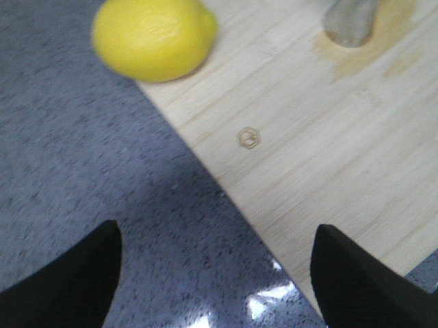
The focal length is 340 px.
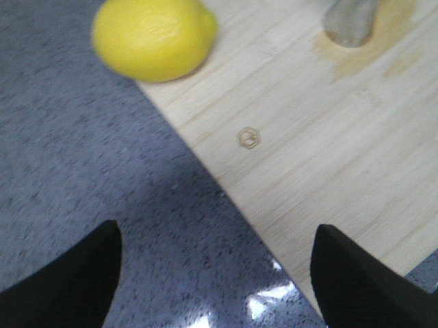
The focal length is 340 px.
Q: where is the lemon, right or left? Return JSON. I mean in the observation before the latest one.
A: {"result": "left"}
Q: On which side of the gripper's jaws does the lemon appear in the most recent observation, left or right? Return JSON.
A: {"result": "left"}
